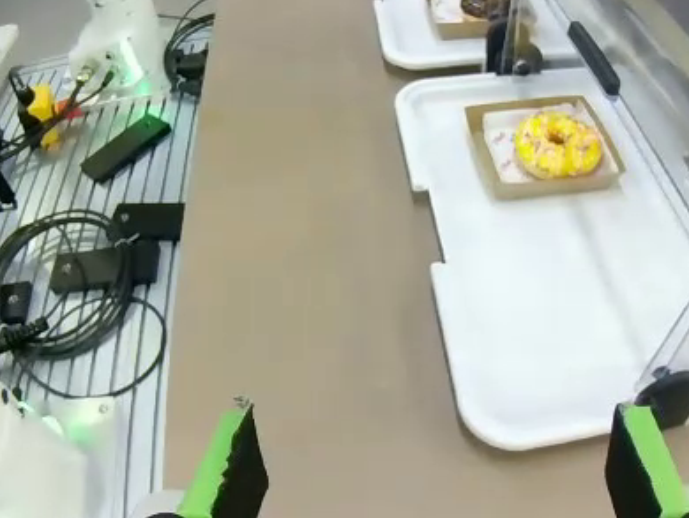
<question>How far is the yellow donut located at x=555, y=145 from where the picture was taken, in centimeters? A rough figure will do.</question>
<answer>65 cm</answer>
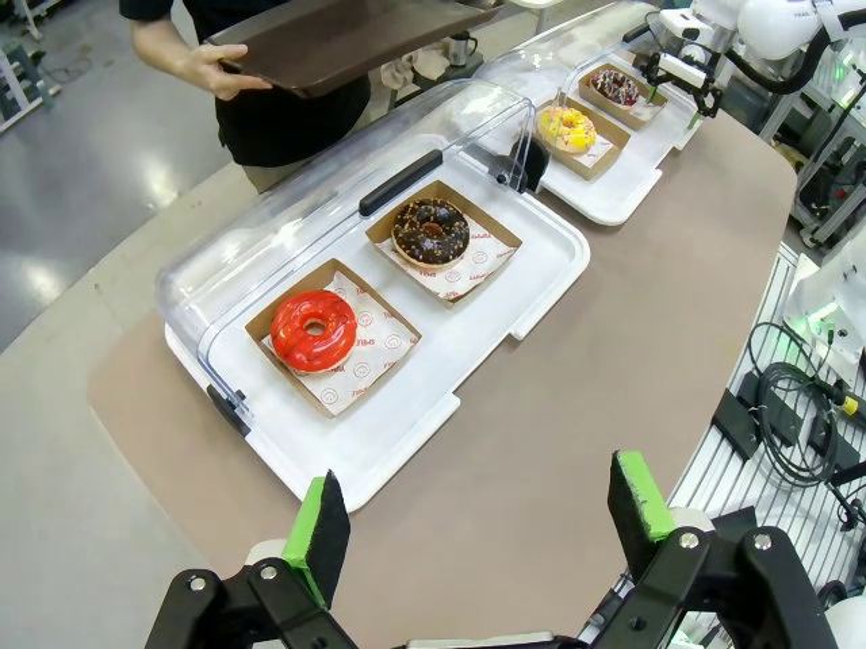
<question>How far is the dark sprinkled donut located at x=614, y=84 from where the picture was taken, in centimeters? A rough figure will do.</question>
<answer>76 cm</answer>
